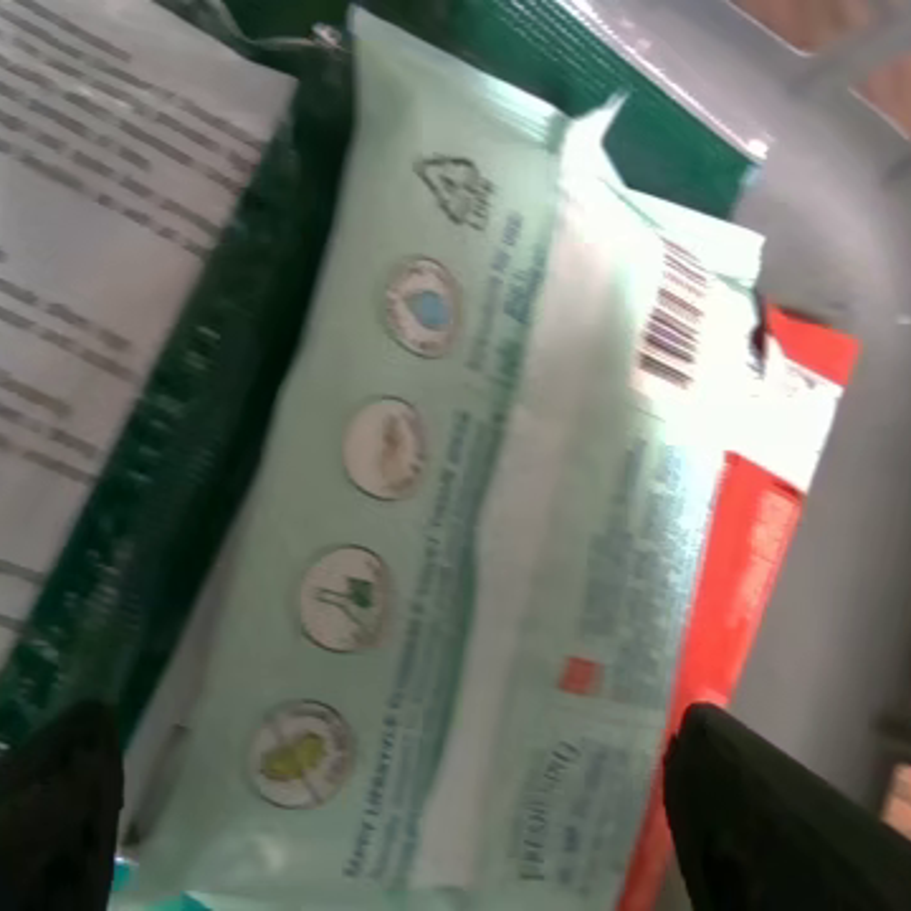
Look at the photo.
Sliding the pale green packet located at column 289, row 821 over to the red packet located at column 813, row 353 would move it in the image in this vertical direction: up.
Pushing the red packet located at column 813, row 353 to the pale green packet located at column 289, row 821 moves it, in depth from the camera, closer
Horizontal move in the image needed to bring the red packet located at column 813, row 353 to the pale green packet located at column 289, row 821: left.
